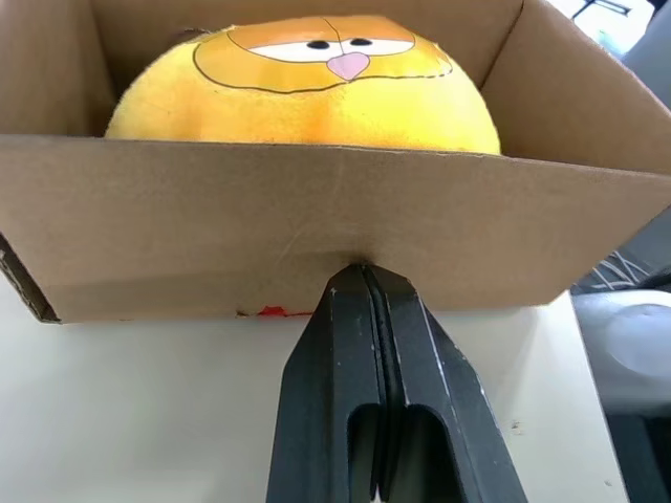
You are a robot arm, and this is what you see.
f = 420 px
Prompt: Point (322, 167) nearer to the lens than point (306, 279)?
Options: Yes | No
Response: Yes

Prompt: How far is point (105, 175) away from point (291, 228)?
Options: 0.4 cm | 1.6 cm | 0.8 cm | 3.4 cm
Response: 3.4 cm

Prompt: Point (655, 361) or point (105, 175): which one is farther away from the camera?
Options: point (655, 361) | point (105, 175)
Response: point (655, 361)

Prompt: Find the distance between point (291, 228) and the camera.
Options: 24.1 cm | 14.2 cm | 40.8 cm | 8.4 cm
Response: 8.4 cm

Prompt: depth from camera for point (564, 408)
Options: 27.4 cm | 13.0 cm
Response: 13.0 cm

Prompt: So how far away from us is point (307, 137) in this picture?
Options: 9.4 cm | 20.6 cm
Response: 9.4 cm

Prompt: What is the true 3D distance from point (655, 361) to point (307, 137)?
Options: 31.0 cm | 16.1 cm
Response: 31.0 cm

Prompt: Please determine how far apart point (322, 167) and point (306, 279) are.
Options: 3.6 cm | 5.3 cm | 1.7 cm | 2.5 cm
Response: 3.6 cm

